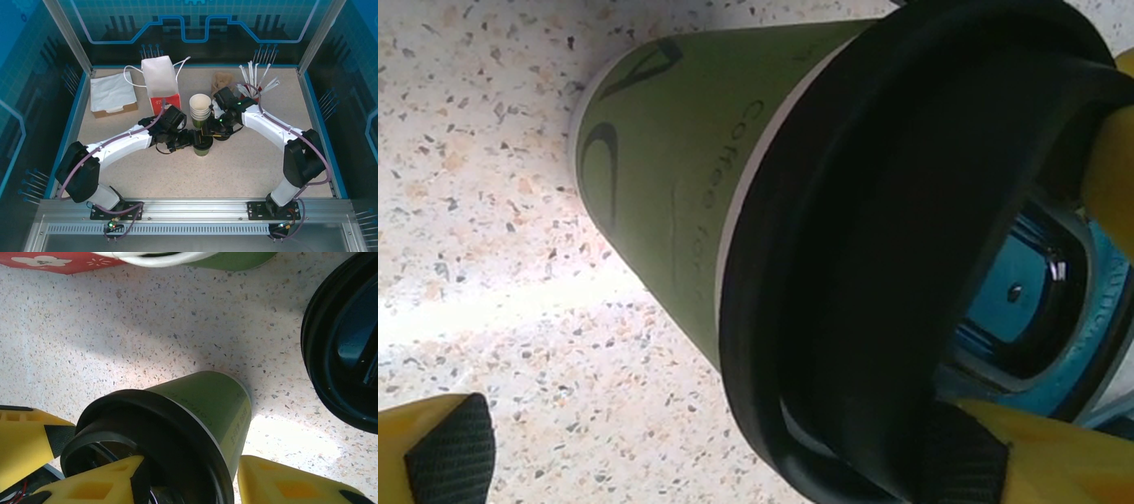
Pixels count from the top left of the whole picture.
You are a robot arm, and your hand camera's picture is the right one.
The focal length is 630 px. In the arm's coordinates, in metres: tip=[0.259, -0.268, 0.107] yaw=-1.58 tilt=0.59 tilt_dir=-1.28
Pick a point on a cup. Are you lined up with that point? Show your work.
Cup: pixel (664, 166)
Where the gripper would land: (513, 228)
Offset right in the picture ≈ 0.010 m
Offset up in the picture ≈ 0.032 m
Picture right, in the arm's axes = (cos(yaw), sin(yaw)) = (cos(-1.58), sin(-1.58)) = (-0.009, -1.000)
Picture up, in the arm's axes = (-sin(yaw), cos(yaw)) = (1.000, -0.009)
Move = offset right × picture right + offset up × picture up = 0.010 × (-0.009, -1.000) + 0.032 × (1.000, -0.009) = (0.032, -0.010) m
Goal = tip + move = (0.259, -0.268) + (0.032, -0.010) = (0.291, -0.278) m
Distance to move = √(0.032² + (-0.010)²) = 0.034 m
Lined up (within 0.02 m)? 0.034 ≥ 0.02, so no
